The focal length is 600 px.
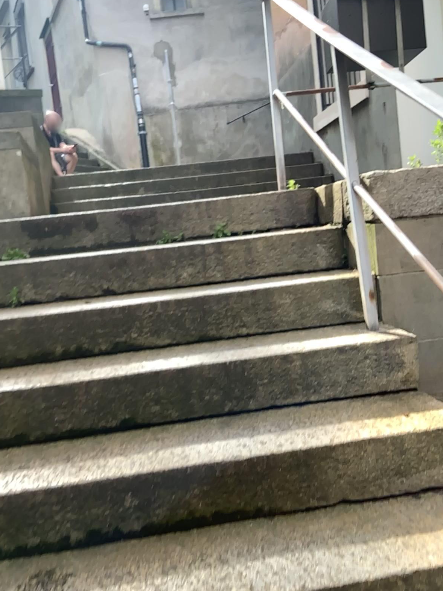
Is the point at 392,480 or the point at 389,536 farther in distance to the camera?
the point at 392,480

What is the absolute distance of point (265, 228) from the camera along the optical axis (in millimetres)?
2602

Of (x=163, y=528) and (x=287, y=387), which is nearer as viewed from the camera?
(x=163, y=528)

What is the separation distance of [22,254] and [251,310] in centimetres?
110

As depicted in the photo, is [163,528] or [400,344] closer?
[163,528]

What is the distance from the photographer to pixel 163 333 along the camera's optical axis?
6.73 feet

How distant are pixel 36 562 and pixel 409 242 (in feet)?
4.41

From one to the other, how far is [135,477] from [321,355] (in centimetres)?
68

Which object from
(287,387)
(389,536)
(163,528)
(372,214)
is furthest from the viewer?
(372,214)

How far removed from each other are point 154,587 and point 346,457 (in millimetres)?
557

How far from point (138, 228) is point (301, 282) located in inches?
34.1

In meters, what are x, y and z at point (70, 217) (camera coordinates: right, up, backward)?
(-0.66, 0.34, -2.63)

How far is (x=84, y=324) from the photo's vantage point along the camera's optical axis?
203 cm

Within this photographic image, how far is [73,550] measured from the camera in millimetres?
1444

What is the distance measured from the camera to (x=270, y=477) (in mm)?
1499

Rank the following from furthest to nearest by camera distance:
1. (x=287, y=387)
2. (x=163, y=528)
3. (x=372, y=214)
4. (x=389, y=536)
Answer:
(x=372, y=214)
(x=287, y=387)
(x=163, y=528)
(x=389, y=536)

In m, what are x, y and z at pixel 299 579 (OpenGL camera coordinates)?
(0.16, -0.58, -1.24)

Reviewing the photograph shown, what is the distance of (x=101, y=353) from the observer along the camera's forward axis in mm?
2044

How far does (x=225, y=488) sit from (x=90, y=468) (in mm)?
342

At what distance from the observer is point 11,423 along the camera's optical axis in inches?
68.1

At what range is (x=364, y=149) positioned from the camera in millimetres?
4579

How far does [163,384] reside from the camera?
5.76 feet

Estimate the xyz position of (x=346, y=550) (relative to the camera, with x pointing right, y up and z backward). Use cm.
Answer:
(27, -55, -131)
